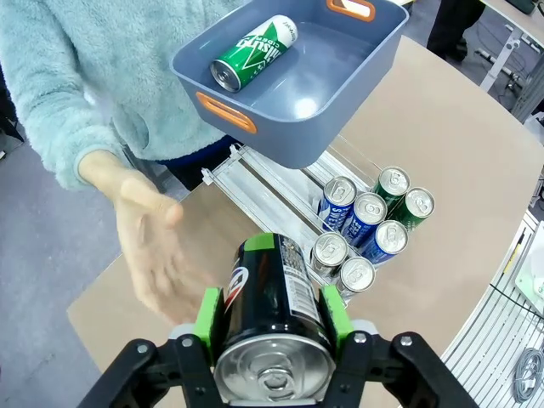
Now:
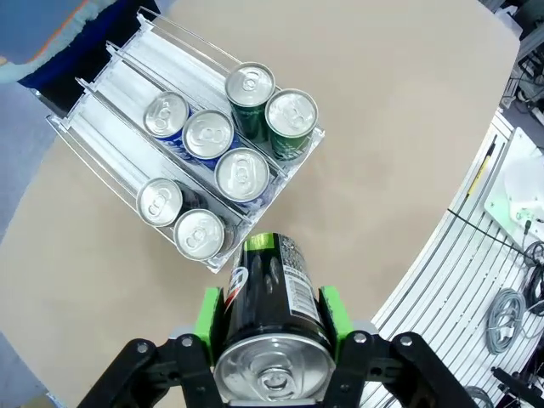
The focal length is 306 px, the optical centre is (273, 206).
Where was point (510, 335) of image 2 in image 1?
[532, 386]
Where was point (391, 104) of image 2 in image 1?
[459, 202]
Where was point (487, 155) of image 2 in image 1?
[518, 243]
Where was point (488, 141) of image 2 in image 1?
[519, 233]
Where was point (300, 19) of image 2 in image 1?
[400, 133]
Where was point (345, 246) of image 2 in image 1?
[427, 300]
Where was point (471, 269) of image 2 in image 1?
[503, 331]
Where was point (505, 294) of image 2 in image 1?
[529, 351]
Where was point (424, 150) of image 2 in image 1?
[479, 236]
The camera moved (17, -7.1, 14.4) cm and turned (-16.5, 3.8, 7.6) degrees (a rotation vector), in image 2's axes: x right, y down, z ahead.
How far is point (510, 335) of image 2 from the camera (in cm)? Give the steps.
Match in image 1: (532, 386)
Lens distortion: too large to triangulate
Depth ≈ 51.3 cm
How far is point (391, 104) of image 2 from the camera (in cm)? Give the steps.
Match in image 1: (459, 202)
Lens distortion: too large to triangulate
Depth ≈ 43.5 cm
